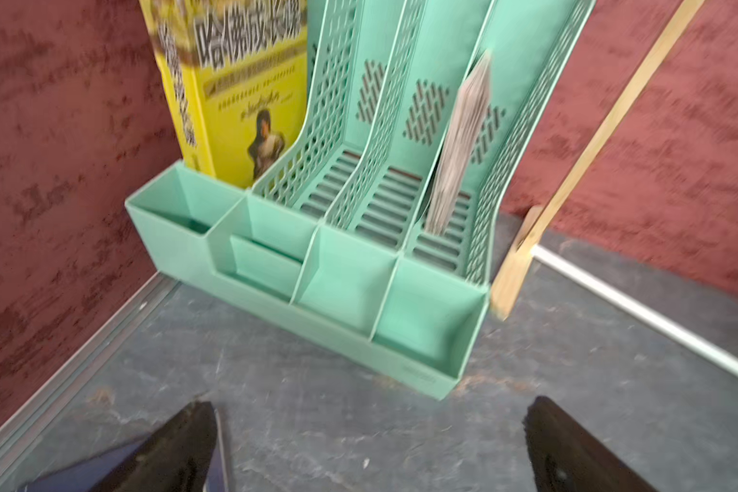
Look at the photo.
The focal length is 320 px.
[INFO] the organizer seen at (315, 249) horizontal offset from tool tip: 2.0 inches to the left
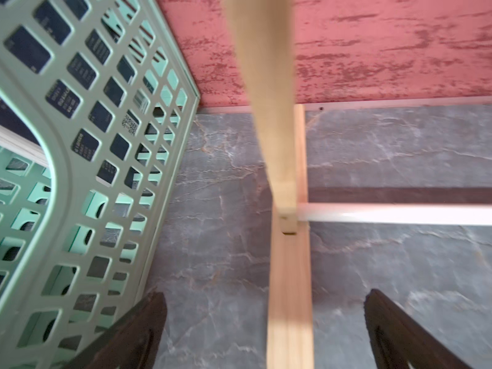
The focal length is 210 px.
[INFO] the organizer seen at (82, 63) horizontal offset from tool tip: 4.2 inches to the left
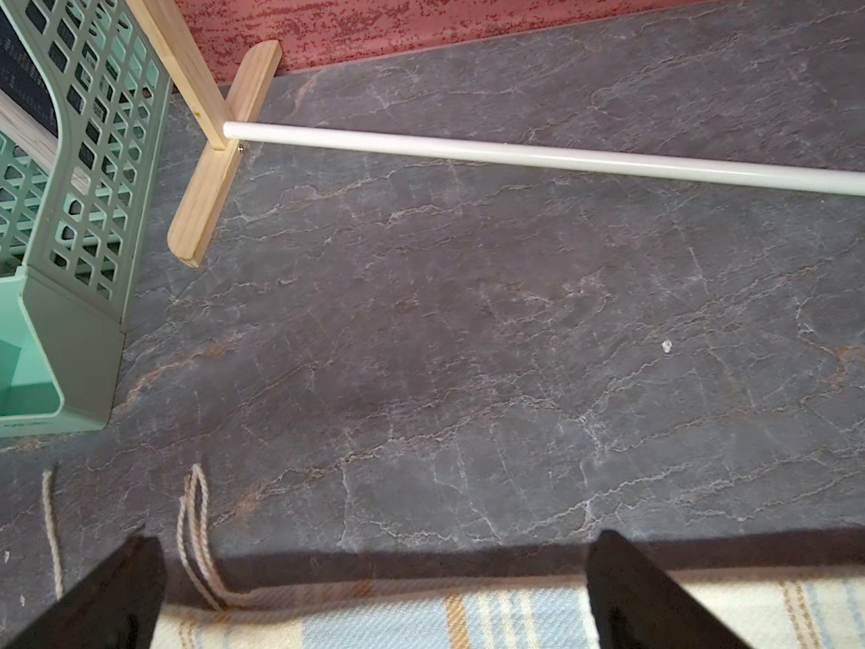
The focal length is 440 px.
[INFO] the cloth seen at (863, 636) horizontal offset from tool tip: 8.5 inches to the right
